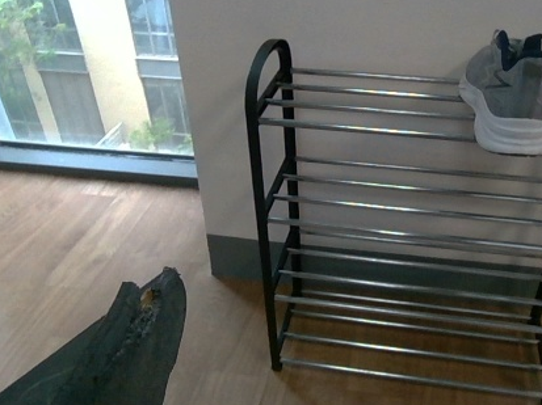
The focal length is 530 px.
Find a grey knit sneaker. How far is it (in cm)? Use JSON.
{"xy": [505, 77], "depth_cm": 57.6}
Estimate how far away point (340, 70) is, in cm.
78.3
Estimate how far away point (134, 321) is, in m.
0.082
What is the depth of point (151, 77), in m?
1.351
